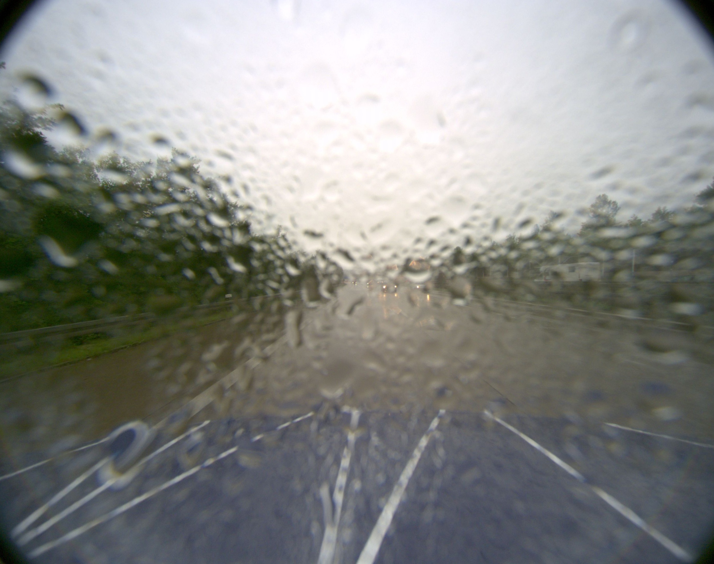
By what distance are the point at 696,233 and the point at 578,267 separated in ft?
43.1

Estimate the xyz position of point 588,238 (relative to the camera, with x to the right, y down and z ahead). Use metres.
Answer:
(36.67, -7.39, 39.94)

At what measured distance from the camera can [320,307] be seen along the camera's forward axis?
1560 cm

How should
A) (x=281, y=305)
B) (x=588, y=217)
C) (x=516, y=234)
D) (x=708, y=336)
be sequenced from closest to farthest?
(x=708, y=336) < (x=281, y=305) < (x=588, y=217) < (x=516, y=234)

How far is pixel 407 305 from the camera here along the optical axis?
15.1 metres

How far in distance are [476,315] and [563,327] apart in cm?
302

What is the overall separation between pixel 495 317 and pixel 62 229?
17439mm

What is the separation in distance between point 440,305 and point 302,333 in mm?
9697

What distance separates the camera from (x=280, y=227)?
3508 centimetres

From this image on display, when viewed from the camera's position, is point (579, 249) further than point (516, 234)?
No

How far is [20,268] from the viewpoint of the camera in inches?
358

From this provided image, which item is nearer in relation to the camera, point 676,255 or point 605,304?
point 605,304

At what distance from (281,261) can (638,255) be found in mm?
46162

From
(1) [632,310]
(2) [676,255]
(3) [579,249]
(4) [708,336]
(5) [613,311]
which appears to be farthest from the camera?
(3) [579,249]

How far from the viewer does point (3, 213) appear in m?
8.56

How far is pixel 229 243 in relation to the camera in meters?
17.3

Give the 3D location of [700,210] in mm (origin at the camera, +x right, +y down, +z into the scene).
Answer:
(44052, -9588, 32251)

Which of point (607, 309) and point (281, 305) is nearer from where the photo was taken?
point (607, 309)

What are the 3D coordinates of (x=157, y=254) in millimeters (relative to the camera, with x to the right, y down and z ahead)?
(-10685, -1627, 13327)

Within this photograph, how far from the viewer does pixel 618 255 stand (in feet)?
114

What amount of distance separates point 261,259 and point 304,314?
16.0 m

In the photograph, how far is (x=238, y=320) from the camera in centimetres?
1179

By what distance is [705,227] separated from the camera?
25810 mm
